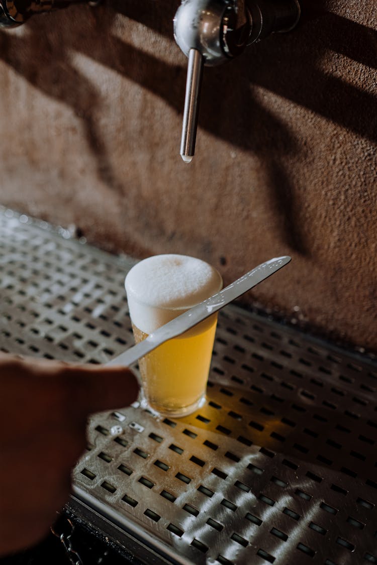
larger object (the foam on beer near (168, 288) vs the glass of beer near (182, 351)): The glass of beer.
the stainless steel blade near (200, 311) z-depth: 54.8cm.
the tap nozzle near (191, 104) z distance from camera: 55.3cm.
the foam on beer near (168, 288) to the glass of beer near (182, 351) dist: 5.2cm.
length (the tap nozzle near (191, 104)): 8.2cm.
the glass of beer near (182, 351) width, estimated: 6.4cm.
